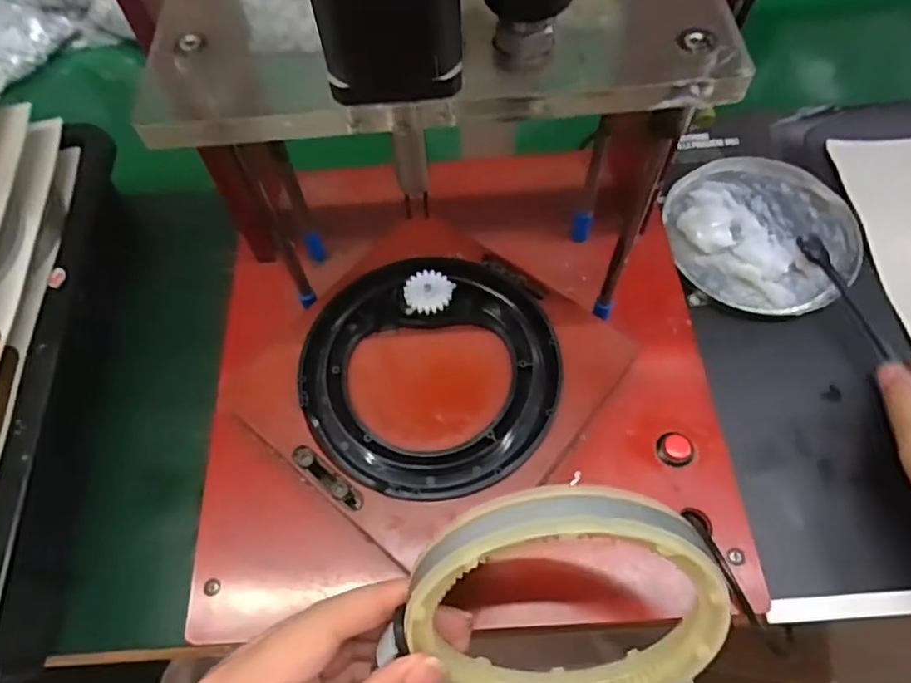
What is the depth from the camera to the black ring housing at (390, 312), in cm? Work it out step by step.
Opposite edges: (298, 379), (562, 379)
True size across the view ~ 13.7 cm
Apparent size = 562 - 298 = 264 px
Focal length ~ 600 px
Depth = focal length * true size / apparent size = 600 * 13.7 / 264 = 31.1 cm
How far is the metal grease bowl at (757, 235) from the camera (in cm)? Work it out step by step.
Opposite edges: (667, 236), (862, 237)
True size across the view ~ 13.9 cm
Apparent size = sqrt((862 - 667)**2 + (237 - 236)**2) = 195 px
Depth = focal length * true size / apparent size = 600 * 13.9 / 195 = 42.8 cm
